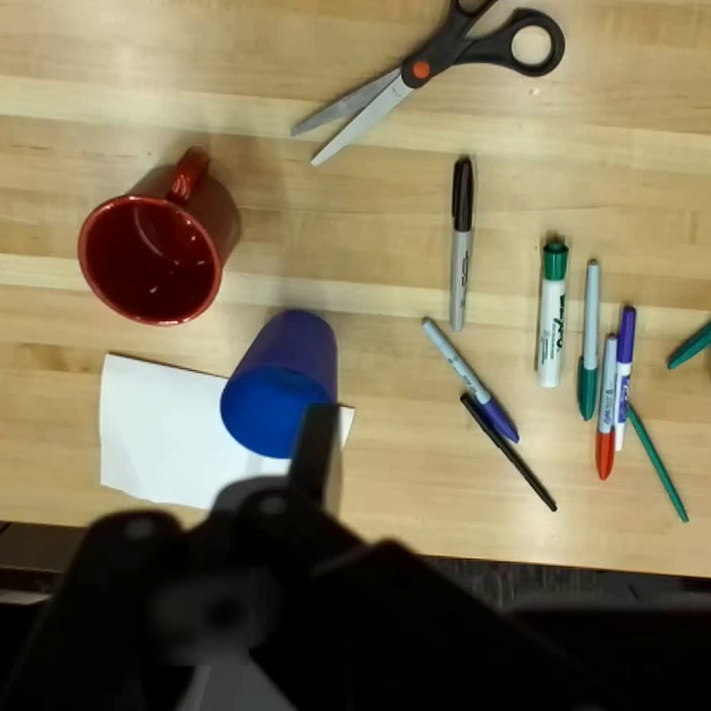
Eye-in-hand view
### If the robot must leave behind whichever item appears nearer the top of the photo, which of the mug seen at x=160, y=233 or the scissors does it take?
the mug

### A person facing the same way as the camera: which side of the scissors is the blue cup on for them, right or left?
left

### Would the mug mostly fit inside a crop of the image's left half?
yes

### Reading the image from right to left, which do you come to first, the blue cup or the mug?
the blue cup

